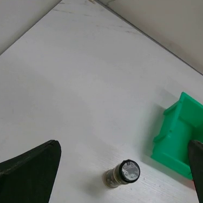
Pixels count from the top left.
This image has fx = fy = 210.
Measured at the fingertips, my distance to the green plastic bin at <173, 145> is 42.5 centimetres.
